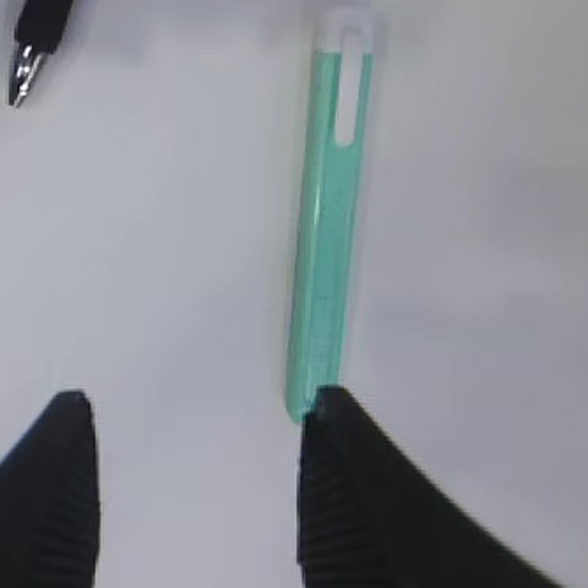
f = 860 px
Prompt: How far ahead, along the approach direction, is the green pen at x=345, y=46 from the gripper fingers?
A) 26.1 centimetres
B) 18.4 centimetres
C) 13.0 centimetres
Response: C

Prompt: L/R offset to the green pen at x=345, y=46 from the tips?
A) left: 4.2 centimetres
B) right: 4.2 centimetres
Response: B

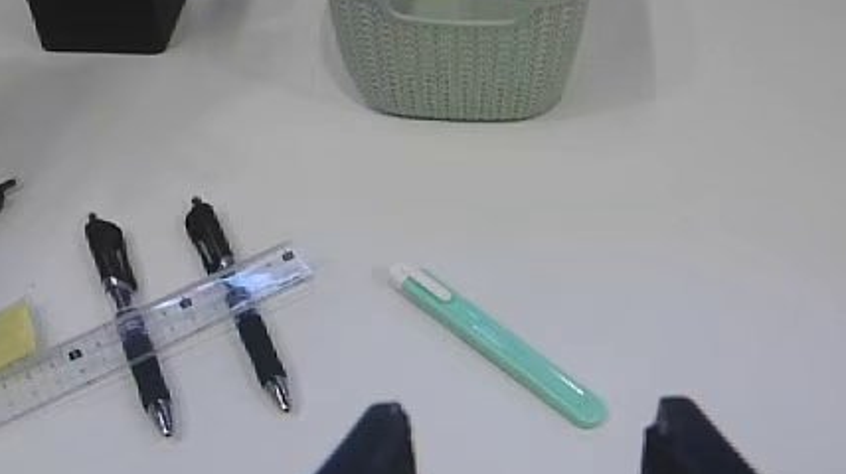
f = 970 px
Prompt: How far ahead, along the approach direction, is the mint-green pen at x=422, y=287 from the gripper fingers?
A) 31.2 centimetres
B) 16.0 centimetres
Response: A

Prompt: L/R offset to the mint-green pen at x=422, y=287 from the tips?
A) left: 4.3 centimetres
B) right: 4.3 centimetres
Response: A

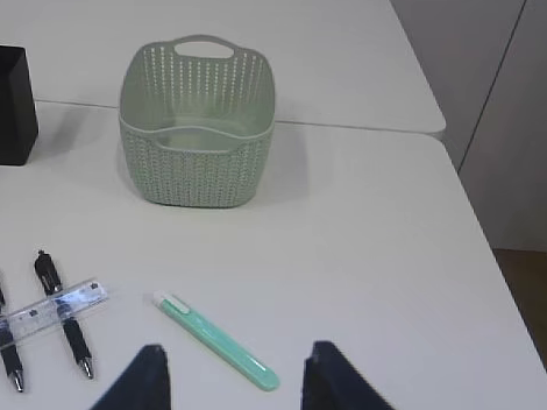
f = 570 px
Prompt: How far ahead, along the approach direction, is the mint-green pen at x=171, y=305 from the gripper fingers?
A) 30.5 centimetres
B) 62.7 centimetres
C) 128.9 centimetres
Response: A

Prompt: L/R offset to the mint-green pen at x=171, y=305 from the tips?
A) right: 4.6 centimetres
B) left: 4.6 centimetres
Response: B

